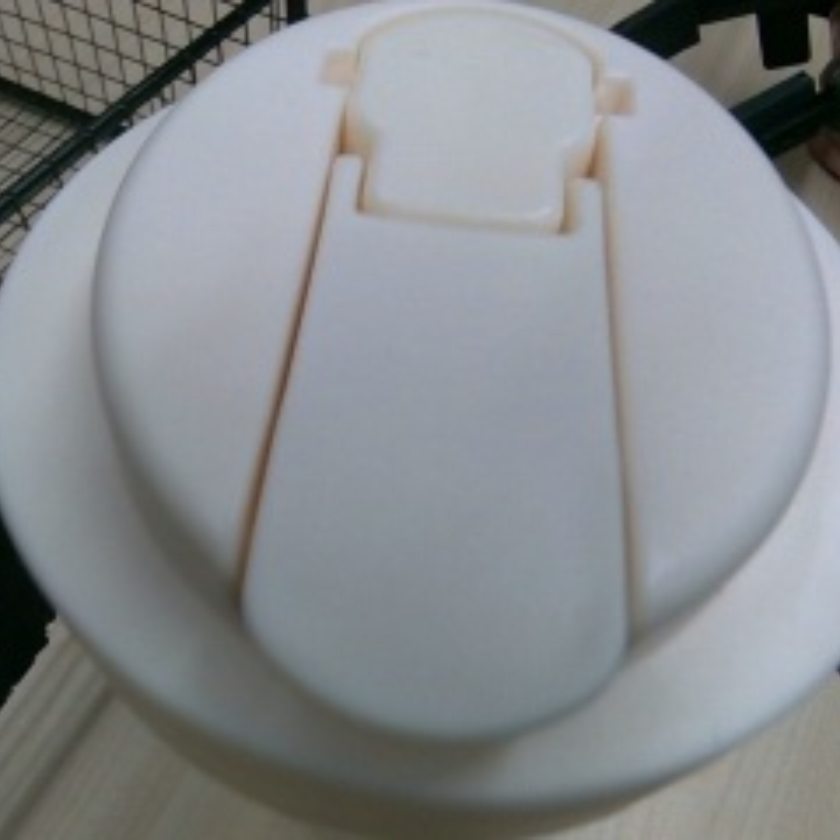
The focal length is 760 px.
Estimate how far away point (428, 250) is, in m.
0.06
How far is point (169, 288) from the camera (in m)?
0.06
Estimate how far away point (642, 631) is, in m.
0.05
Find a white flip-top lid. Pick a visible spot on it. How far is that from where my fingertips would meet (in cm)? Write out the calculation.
Where the fingertips would meet: pixel (418, 470), depth: about 11.4 cm
White flip-top lid: pixel (449, 428), depth: about 5.5 cm
Forward = object depth - fingertip depth = 5.5 - 11.4 = -5.9 cm
Right of the fingertips: about -0.3 cm
Down from the fingertips: about -0.7 cm
Distance = sqrt(forward^2 + right^2 + down^2) = sqrt((-5.9)^2 + (-0.3)^2 + (-0.7)^2) = 5.9 cm
